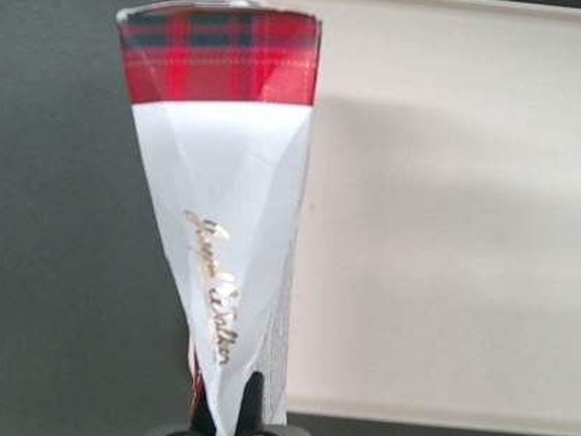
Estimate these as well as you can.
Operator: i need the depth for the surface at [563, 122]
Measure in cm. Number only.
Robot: 34.0
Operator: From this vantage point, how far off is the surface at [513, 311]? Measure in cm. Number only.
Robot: 36.5
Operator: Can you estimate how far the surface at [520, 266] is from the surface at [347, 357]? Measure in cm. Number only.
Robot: 12.6
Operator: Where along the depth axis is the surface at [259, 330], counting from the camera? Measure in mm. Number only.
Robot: 131
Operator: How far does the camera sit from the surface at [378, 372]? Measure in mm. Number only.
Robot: 371
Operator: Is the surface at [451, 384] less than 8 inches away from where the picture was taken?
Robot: Nope.
